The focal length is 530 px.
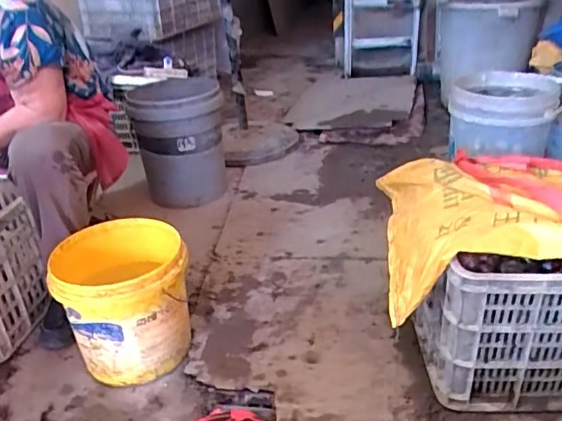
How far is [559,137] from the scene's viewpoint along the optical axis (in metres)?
1.495

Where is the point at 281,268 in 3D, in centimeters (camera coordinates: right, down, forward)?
(0.1, 16.5, 150.4)

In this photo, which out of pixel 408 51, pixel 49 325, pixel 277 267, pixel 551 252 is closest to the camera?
pixel 551 252

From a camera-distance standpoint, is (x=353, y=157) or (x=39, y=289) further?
(x=353, y=157)

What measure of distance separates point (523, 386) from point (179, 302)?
0.673 m

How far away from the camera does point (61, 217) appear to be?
1.177 metres

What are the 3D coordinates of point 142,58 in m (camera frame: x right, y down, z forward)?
(-0.646, -0.711, 2.465)

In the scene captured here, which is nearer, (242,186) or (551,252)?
(551,252)

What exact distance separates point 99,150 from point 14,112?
22.3cm

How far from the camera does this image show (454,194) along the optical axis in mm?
988

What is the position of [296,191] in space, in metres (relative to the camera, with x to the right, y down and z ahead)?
(0.057, -0.070, 1.934)

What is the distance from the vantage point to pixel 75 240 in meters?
1.172

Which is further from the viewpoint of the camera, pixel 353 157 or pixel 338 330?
pixel 353 157

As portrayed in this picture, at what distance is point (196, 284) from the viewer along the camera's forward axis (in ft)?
4.700

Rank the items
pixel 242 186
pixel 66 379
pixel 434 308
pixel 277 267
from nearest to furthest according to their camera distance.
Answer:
pixel 434 308 < pixel 66 379 < pixel 277 267 < pixel 242 186

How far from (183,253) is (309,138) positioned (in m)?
1.448

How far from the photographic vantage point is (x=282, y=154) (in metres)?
2.245

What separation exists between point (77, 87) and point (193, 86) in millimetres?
366

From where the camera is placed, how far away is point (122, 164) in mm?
1446

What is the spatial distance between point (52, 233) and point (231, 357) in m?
0.490

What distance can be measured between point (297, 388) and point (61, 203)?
2.148ft

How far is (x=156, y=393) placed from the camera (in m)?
1.083

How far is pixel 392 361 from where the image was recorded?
1.122 metres
